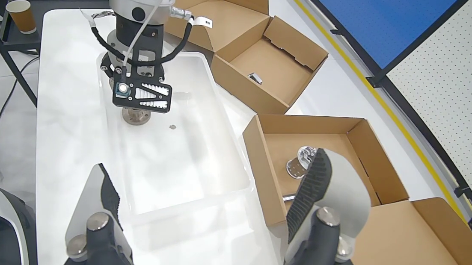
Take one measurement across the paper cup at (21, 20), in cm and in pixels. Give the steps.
Physical size: about 11.6 cm
Opposite edges: (16, 0), (25, 34)
Apparent size = sqrt((25 - 16)^2 + (34 - 0)^2) = 35 px
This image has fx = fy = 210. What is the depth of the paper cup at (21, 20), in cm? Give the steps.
Depth = focal length * physical size / apparent size = 210 * 11.6 / 35 = 69.6 cm
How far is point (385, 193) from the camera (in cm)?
44.9
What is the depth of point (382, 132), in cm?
132.4
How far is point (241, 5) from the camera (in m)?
0.658
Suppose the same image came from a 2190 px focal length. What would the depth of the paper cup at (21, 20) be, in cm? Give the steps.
Depth = focal length * physical size / apparent size = 2190 * 11.6 / 35 = 725.8 cm
